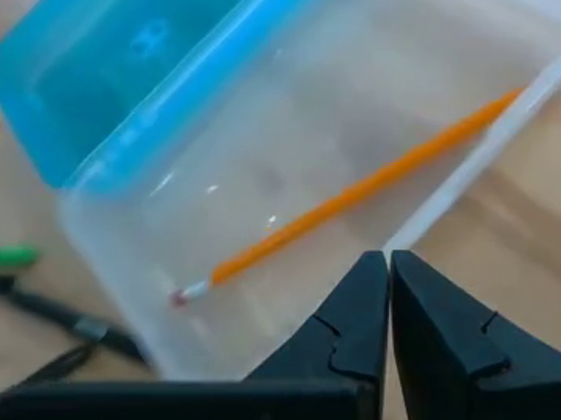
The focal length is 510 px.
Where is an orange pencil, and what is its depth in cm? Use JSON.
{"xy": [368, 186], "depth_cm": 22.0}
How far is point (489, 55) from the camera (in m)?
0.226
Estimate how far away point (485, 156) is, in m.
0.211
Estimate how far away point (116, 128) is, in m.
0.269
